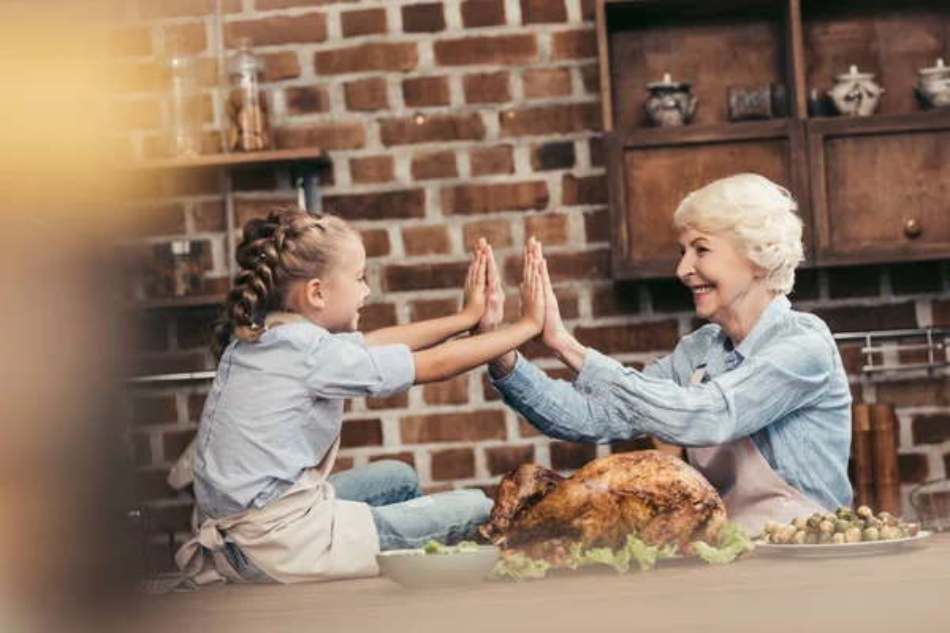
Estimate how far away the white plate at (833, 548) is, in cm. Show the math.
Opposite edges: (755, 551), (926, 539)
Real size ≈ 22.3 cm
Size in pixels = sqrt((926 - 755)^2 + (551 - 539)^2) = 171 px
Focal length ≈ 2240 px
Depth = focal length * real size / size in pixels = 2240 * 22.3 / 171 = 292.1 cm
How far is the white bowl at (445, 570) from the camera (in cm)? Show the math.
Opposite edges: (379, 566), (499, 558)
Real size ≈ 13.6 cm
Size in pixels = sqrt((499 - 379)^2 + (566 - 558)^2) = 120 px
Depth = focal length * real size / size in pixels = 2240 * 13.6 / 120 = 253.9 cm
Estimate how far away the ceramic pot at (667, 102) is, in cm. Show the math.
Opposite edges: (644, 102), (698, 102)
Real size ≈ 10.9 cm
Size in pixels = 698 - 644 = 54 px
Depth = focal length * real size / size in pixels = 2240 * 10.9 / 54 = 452.1 cm
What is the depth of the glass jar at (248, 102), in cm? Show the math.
Opposite edges: (241, 40), (251, 151)
Real size ≈ 22.9 cm
Size in pixels = sqrt((251 - 241)^2 + (151 - 40)^2) = 111 px
Depth = focal length * real size / size in pixels = 2240 * 22.9 / 111 = 462.1 cm
